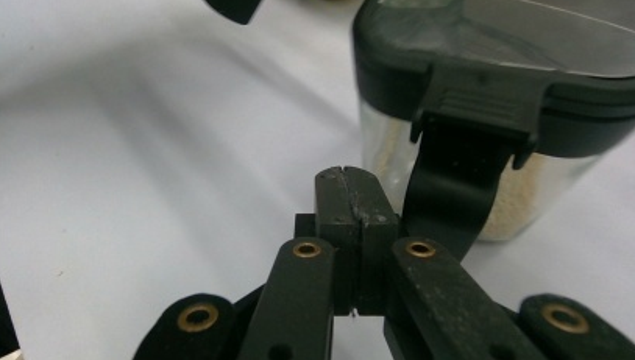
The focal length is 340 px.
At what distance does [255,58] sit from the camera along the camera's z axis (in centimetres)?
22.4

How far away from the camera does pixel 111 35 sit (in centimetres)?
26.3

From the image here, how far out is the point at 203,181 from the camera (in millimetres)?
180

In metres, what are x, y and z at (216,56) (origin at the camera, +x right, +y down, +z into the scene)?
(-0.069, -0.084, 0.231)

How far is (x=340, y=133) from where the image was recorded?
18.2 cm

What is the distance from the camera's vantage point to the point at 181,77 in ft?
0.741

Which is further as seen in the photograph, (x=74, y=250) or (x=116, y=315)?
(x=74, y=250)

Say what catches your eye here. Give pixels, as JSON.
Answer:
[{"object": "jar", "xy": [501, 63]}]

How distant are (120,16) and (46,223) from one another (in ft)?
0.604

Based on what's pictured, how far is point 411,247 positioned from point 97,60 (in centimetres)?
27.7

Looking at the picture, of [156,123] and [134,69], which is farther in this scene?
[134,69]

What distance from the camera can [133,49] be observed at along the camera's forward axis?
0.820 ft

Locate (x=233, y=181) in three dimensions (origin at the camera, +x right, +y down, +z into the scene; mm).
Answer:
(-44, 1, 177)

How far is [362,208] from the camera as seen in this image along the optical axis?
0.079 meters

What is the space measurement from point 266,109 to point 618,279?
0.178 metres

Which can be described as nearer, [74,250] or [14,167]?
[74,250]

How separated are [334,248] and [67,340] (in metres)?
0.146

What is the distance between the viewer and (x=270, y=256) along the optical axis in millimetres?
153
